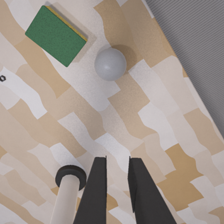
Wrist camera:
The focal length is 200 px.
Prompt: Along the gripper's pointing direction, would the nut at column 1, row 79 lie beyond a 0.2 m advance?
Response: Yes

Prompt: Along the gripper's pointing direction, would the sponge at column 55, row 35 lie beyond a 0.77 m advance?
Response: No

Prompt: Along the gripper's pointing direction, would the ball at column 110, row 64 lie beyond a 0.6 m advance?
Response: No

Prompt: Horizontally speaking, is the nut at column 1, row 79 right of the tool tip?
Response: No

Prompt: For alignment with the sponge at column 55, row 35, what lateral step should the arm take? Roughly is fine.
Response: It comes to 4 in to the left.

